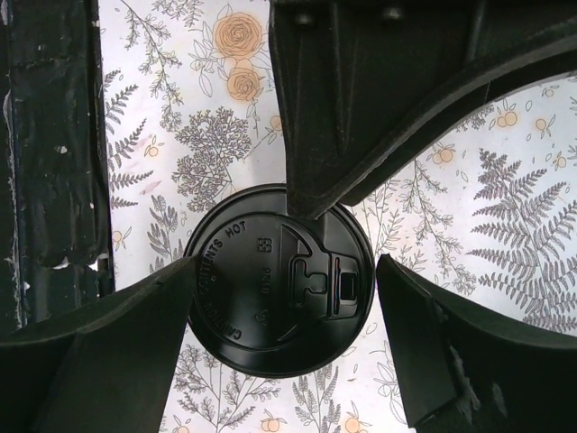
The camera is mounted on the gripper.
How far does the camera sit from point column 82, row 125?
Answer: The z-distance from the camera to point column 82, row 125 is 29 centimeters.
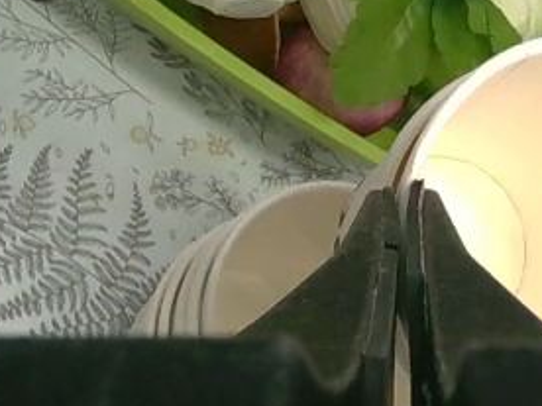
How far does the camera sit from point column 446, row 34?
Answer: The z-distance from the camera to point column 446, row 34 is 37 centimeters.
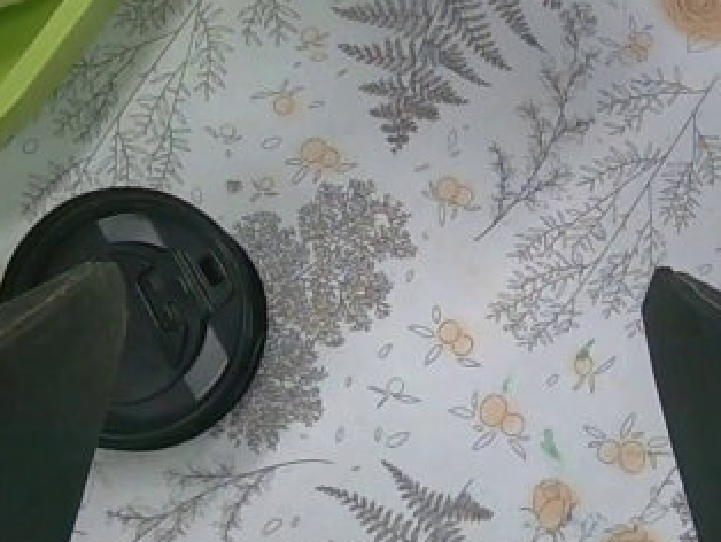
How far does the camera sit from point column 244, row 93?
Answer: The z-distance from the camera to point column 244, row 93 is 39 centimeters.
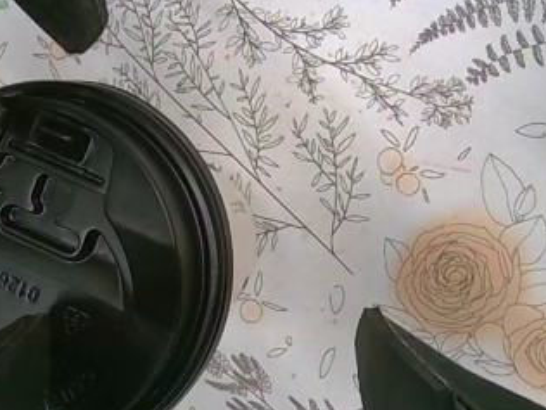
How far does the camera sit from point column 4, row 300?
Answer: The z-distance from the camera to point column 4, row 300 is 15 centimeters.
